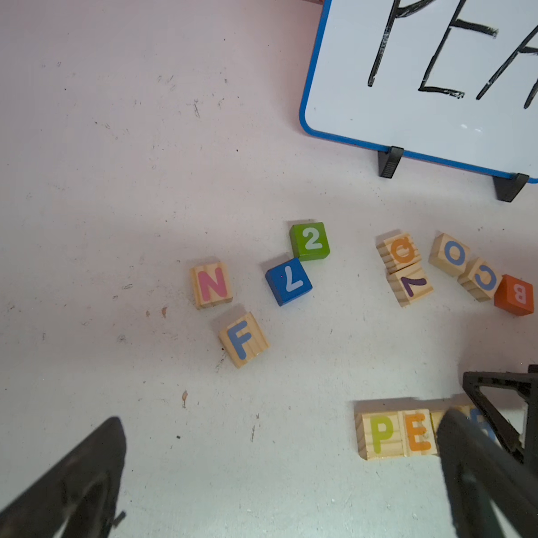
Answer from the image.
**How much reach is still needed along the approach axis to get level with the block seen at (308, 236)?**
Something like 7.4 inches.

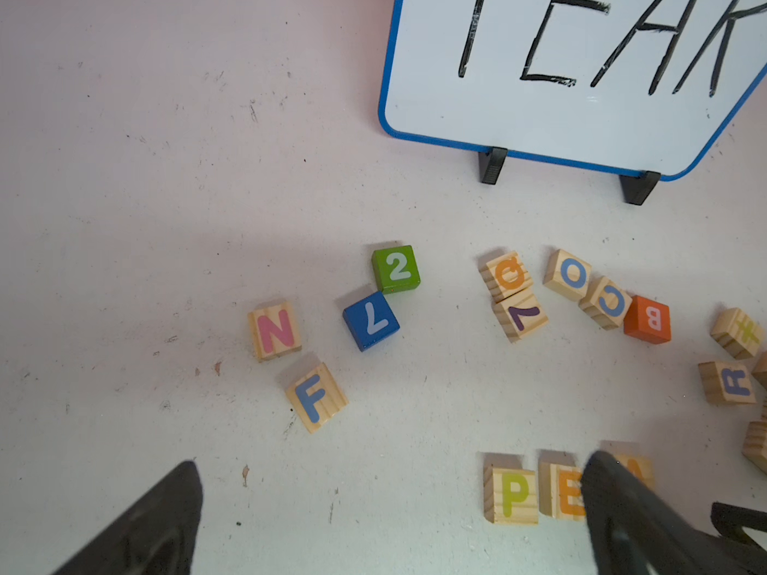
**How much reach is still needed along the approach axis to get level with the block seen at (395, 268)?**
Something like 7.0 inches.

